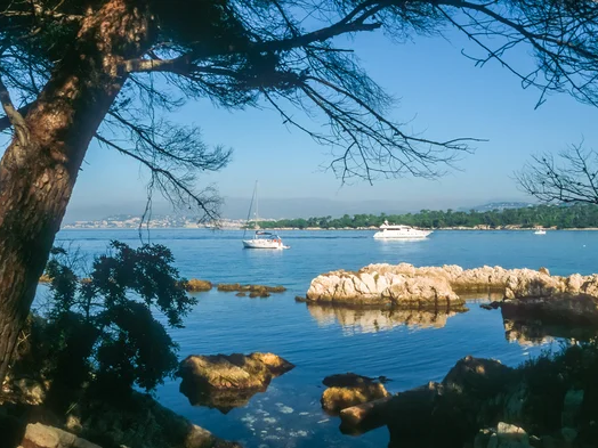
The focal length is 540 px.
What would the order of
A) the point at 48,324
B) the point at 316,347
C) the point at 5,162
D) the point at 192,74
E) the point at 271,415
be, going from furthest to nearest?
the point at 316,347 → the point at 271,415 → the point at 48,324 → the point at 192,74 → the point at 5,162

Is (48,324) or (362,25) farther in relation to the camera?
(48,324)

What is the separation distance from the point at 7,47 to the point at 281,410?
10983 mm

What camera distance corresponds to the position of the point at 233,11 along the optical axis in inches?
148

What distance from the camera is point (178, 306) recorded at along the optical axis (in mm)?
10726

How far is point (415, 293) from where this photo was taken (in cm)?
2958

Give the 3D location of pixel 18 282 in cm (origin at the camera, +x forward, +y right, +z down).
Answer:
(264, -135, 28)

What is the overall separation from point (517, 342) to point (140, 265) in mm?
15921

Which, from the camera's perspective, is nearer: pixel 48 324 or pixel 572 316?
pixel 48 324

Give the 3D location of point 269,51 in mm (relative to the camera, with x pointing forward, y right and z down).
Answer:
(3595, -191, -1136)

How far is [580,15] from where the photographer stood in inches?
120

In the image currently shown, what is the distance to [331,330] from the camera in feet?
77.5

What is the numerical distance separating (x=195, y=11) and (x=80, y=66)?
112 cm

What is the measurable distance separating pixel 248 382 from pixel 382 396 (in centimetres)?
376

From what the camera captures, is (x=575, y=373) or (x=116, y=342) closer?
(x=575, y=373)

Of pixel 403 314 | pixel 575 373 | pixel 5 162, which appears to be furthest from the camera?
pixel 403 314

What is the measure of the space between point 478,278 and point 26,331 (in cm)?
3347

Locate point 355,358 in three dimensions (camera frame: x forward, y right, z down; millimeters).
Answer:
(18586, 1933, 4603)

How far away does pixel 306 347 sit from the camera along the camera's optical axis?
2059cm

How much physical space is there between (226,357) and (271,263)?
44.4 metres

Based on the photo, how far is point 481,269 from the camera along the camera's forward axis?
38.2 meters

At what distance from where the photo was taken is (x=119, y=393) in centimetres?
916

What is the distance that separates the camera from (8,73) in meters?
3.96
